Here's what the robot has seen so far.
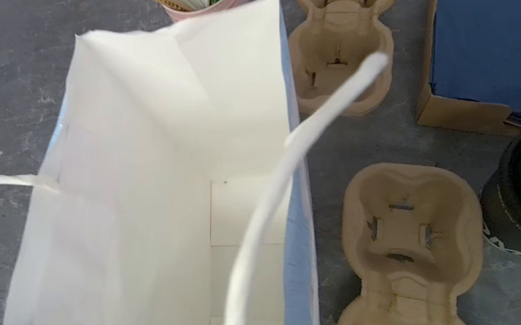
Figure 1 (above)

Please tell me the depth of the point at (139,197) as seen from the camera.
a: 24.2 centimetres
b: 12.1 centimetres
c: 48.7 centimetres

a

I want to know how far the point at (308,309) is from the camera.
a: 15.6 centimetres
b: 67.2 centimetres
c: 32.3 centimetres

a

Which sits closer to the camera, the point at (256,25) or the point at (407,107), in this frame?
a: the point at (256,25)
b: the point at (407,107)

a

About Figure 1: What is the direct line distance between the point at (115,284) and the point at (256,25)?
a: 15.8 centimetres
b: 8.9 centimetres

a

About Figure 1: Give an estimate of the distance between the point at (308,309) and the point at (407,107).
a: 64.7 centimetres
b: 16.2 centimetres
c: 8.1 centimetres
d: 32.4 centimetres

d

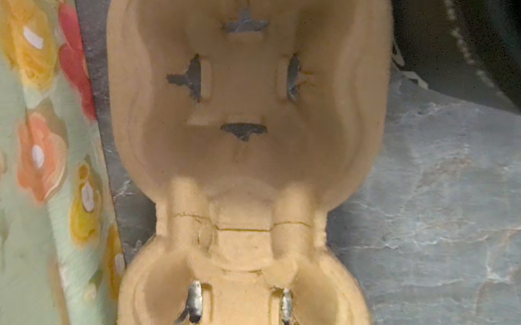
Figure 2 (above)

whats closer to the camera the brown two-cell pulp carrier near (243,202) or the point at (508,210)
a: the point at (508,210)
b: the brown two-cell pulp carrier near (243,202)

b

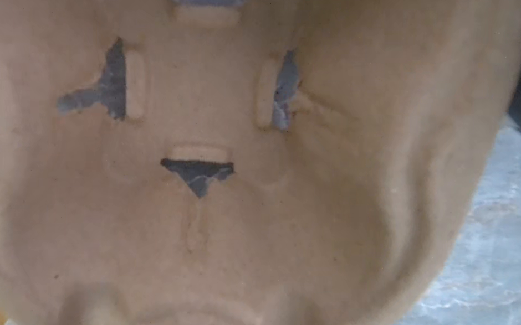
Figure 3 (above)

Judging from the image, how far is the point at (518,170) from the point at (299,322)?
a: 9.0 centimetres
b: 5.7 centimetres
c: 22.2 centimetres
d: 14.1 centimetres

a

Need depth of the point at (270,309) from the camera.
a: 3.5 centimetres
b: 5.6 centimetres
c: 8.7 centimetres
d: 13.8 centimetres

c

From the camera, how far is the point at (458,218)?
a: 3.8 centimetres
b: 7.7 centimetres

b

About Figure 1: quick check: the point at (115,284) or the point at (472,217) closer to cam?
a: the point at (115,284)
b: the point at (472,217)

a

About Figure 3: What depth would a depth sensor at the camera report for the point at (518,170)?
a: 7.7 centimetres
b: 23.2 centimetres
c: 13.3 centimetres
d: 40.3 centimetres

c

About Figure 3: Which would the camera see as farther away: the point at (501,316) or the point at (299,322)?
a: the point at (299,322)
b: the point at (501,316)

b

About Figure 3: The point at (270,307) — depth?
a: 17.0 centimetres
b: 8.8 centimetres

b

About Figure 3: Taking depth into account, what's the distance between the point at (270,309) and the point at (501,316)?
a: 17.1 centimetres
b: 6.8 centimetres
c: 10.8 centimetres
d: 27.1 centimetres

c

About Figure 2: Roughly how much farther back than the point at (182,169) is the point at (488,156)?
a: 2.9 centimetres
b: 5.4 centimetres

a

